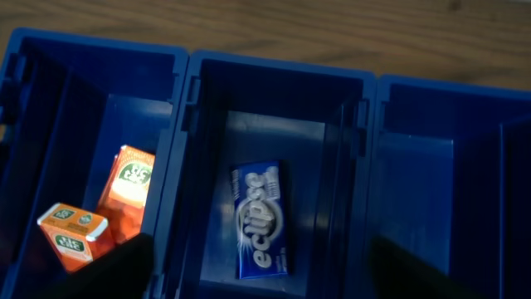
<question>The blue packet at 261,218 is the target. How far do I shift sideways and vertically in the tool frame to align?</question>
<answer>left: 3 millimetres, down: 53 millimetres</answer>
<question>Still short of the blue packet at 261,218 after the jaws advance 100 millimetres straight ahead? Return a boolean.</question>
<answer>false</answer>
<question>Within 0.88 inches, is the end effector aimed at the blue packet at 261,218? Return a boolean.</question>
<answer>false</answer>
